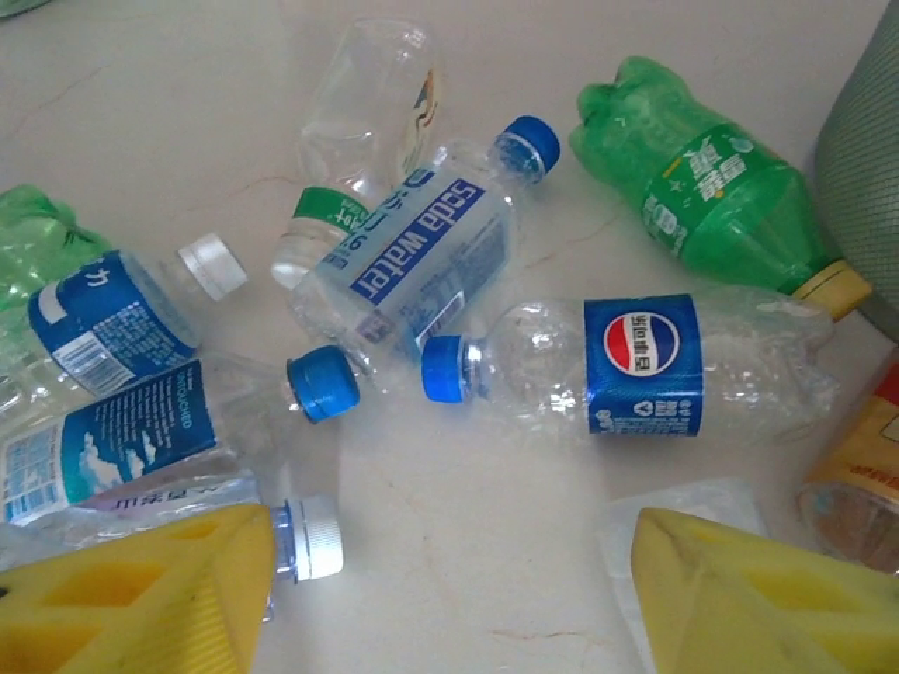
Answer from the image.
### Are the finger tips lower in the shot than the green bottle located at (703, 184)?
Yes.

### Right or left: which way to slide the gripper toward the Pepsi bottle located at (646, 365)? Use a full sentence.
Aligning the TCP with the Pepsi bottle located at (646, 365) requires a shift to the right.

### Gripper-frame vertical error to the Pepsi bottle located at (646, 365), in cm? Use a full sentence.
The up/down move of the end effector in its own frame that lines it up with the Pepsi bottle located at (646, 365) is 3 cm down.

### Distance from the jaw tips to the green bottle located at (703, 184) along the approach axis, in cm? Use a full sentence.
Ignoring sideways offset, the green bottle located at (703, 184) is ahead of the fingertips along the approach axis by 17 cm.

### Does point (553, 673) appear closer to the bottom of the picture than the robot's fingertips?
Yes.

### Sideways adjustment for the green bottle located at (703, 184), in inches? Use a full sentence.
Taken left-right from the claw, the green bottle located at (703, 184) is located 4 in to the right.

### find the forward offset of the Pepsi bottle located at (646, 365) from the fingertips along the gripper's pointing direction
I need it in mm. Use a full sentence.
Along where the gripper points, the separation between its tips and the Pepsi bottle located at (646, 365) is 106 mm.

